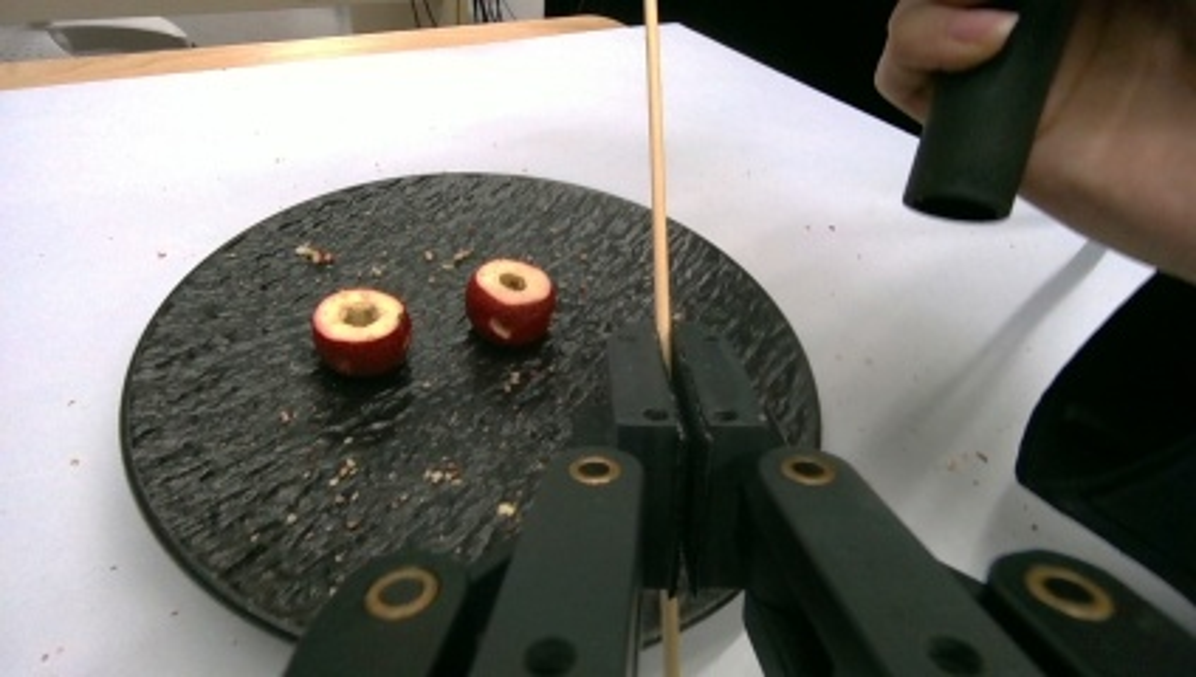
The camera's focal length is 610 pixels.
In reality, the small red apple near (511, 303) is 0.030 m wide.
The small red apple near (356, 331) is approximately 0.028 m in width.
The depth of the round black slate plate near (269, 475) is 0.158 m.
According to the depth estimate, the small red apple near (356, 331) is 0.184 m from the camera.
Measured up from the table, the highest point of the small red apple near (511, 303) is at 0.029 m.
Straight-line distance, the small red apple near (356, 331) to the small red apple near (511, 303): 0.049 m.
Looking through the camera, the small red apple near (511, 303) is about 0.204 m away.
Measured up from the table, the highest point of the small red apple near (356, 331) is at 0.028 m.
